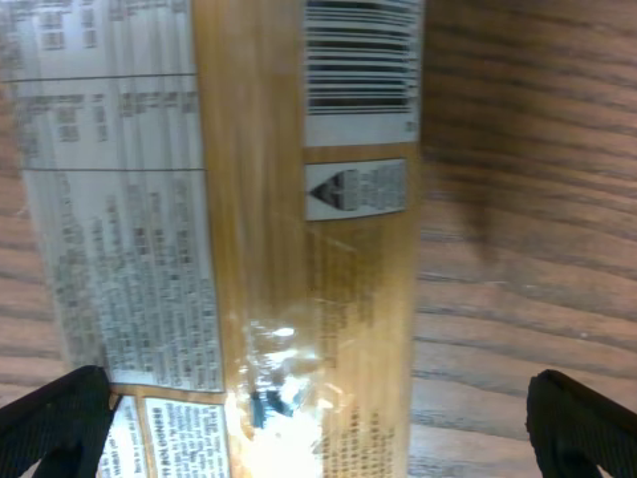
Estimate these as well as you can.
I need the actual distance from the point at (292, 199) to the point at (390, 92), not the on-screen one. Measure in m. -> 0.029
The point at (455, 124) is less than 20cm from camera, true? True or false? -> True.
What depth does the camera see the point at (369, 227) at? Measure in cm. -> 9.1
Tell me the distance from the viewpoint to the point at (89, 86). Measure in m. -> 0.080
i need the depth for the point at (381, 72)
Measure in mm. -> 84
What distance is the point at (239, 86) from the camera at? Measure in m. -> 0.079
